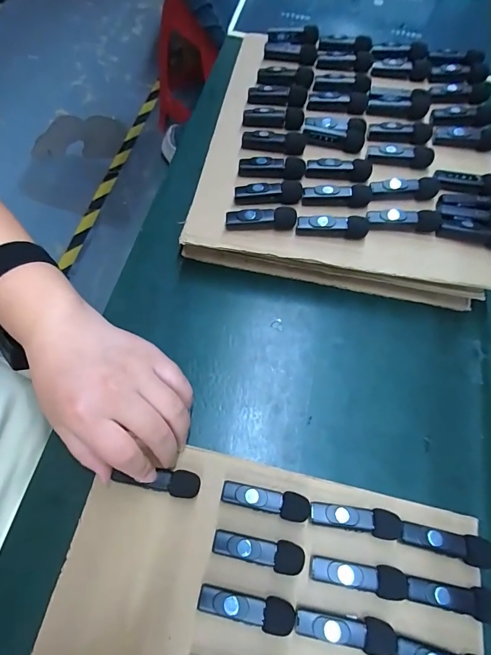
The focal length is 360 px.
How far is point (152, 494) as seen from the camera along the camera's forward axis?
27.8 centimetres

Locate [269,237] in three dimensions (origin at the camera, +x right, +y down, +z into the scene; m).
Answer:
(0.022, -0.083, 0.334)

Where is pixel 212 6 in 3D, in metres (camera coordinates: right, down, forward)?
(-0.079, -0.771, 0.866)

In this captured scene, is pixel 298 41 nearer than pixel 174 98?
Yes

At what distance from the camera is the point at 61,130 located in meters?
1.431

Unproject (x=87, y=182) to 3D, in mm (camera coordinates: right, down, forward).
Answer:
(-580, -529, 1319)

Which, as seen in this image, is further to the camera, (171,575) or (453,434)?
(453,434)

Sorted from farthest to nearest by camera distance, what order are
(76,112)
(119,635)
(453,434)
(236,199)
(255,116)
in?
(76,112) > (255,116) > (236,199) > (453,434) > (119,635)

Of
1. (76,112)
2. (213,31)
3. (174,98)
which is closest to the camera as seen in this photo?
(213,31)

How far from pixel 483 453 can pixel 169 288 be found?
31.4 cm

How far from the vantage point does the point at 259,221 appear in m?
0.330

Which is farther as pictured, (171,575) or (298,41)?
(298,41)

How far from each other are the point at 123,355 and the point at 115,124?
1.471 metres

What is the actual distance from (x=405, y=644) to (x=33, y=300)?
0.350 meters

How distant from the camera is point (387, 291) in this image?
35.3 centimetres

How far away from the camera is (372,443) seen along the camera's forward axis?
304 millimetres

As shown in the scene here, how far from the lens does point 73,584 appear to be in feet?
0.837

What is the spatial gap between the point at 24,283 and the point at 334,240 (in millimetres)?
260

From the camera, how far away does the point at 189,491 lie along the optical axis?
273 millimetres

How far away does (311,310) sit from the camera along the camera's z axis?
35.4 cm

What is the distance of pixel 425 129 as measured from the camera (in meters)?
0.379

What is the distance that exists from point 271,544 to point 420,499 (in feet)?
0.405

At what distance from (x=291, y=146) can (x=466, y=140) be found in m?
0.182
